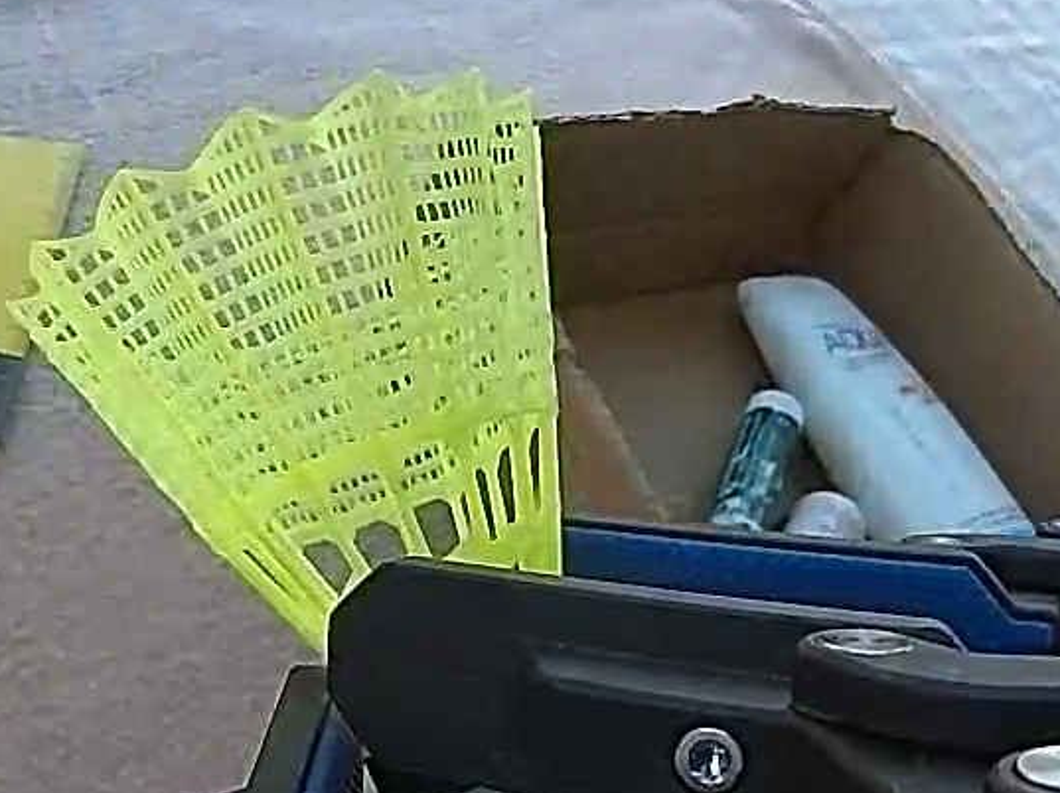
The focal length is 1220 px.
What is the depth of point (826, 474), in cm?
31.1
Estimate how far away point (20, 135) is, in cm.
30.3
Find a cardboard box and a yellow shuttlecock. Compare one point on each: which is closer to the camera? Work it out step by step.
Cardboard box: at (666, 210), depth ≈ 32.4 cm
Yellow shuttlecock: at (302, 326), depth ≈ 10.9 cm
Depths: 10.9 < 32.4
Answer: yellow shuttlecock
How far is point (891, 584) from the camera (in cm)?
11.7
